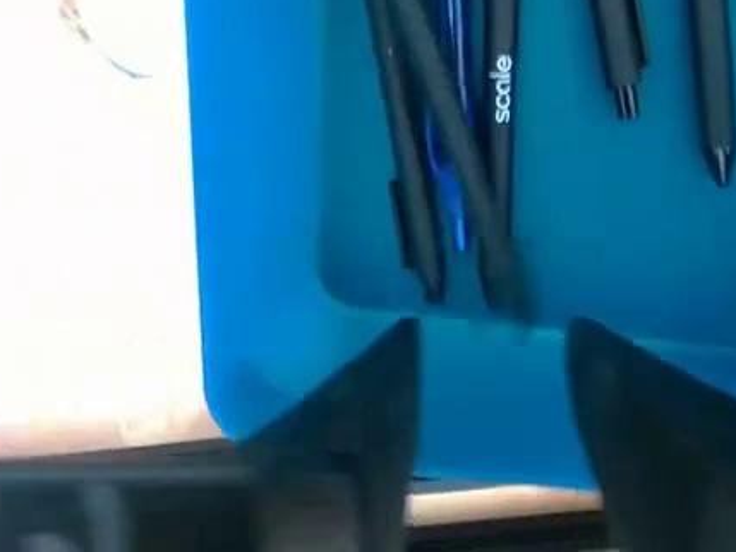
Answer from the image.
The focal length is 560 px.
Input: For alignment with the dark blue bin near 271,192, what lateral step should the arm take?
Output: 5.7 cm left
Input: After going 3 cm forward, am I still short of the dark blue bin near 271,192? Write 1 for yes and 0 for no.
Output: 1
